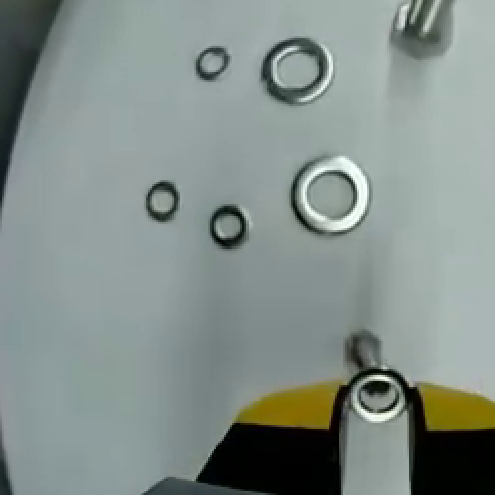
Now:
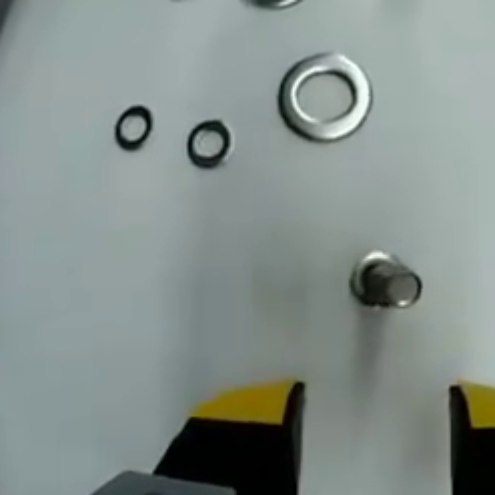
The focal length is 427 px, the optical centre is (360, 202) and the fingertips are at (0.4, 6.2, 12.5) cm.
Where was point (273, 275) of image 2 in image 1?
[276, 342]
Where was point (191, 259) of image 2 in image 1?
[209, 322]
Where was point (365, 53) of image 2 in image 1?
[371, 153]
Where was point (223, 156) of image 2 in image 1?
[240, 239]
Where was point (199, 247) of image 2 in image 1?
[216, 313]
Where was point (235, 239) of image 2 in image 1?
[247, 309]
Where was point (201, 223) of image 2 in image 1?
[217, 295]
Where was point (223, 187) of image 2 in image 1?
[239, 266]
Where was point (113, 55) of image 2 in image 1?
[142, 126]
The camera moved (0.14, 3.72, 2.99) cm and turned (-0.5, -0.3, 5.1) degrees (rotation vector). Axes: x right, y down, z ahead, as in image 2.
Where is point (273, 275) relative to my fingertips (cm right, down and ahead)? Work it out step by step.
In image 1: (276, 342)
Lens distortion: too large to triangulate
Depth ≈ 15.1 cm
Right of the camera ≈ -3.2 cm
Down from the camera ≈ 2.7 cm
Offset = (right, down, depth) - fingertips = (-3.2, 2.7, 15.1) - (0.4, 6.2, 12.5) = (-3.6, -3.5, 2.6) cm
Between the fingers? no
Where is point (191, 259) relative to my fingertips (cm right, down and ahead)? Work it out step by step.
In image 1: (209, 322)
Lens distortion: too large to triangulate
Depth ≈ 15.0 cm
Right of the camera ≈ -6.3 cm
Down from the camera ≈ 2.1 cm
Offset = (right, down, depth) - fingertips = (-6.3, 2.1, 15.0) - (0.4, 6.2, 12.5) = (-6.7, -4.1, 2.5) cm
Between the fingers? no
